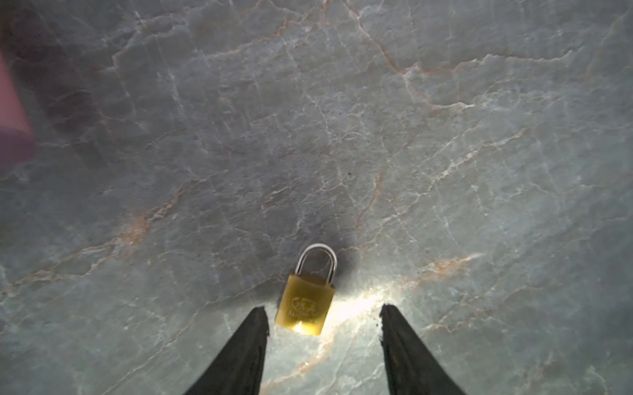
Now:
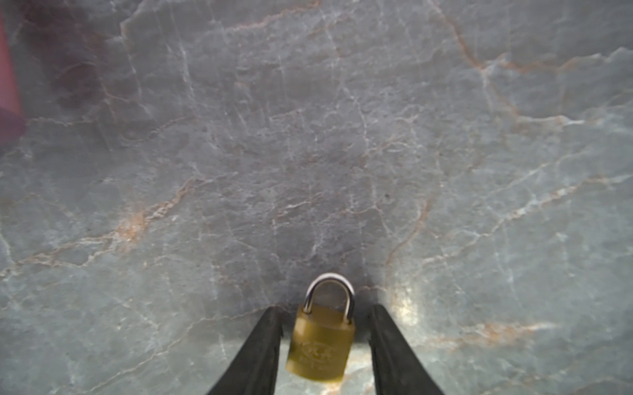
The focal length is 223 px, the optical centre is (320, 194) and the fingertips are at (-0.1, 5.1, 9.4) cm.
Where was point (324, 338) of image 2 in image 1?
[310, 295]
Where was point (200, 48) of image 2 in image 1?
[186, 72]
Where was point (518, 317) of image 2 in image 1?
[456, 252]
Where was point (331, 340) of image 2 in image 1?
[315, 297]
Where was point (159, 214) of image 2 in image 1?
[159, 215]
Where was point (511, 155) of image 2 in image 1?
[432, 133]
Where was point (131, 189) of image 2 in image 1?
[131, 196]
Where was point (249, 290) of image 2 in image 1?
[247, 269]
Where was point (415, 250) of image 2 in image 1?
[376, 213]
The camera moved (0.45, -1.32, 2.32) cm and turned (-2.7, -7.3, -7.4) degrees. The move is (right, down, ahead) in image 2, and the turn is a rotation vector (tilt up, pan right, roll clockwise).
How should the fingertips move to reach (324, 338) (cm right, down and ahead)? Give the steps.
Match in image 1: (310, 295)
Lens distortion: small
Without the rotation = (310, 295) rotated by (2.7, 7.3, 7.4) degrees = (326, 282)
Parallax in y = 282 - 338 = -56 px
Pixels from centre = 282 - 194 = 88 px
Depth = (focal length * move down - pixels from centre * move ahead) / parallax = (223 * (-1.32) - 88 * 2.32) / (-56) = (-294.36 - 204.16) / (-56) = -498.52 / (-56) = 8.9 cm
Right of the camera ≈ 0.2 cm
Down from the camera ≈ 5.4 cm
Offset = (right, down, depth) - fingertips = (0.2, 5.4, 8.9) - (-0.1, 5.1, 9.4) = (0.3, 0.3, -0.5) cm
Between the fingers? yes
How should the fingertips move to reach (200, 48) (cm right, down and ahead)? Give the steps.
Match in image 1: (186, 72)
Lens distortion: small
Without the rotation = (186, 72) rotated by (2.7, 7.3, 7.4) degrees = (235, 52)
Parallax in x = 235 - 200 = 35 px
Pixels from centre = 235 - 320 = -85 px
Depth = (focal length * move right - pixels from centre * move ahead) / parallax = (223 * 0.45 - (-85) * 2.32) / 35 = (100.35 - (-197.2)) / 35 = 297.55 / 35 = 8.5 cm
Right of the camera ≈ -4.6 cm
Down from the camera ≈ -5.2 cm
Offset = (right, down, depth) - fingertips = (-4.6, -5.2, 8.5) - (-0.1, 5.1, 9.4) = (-4.5, -10.3, -0.9) cm
Between the fingers? no
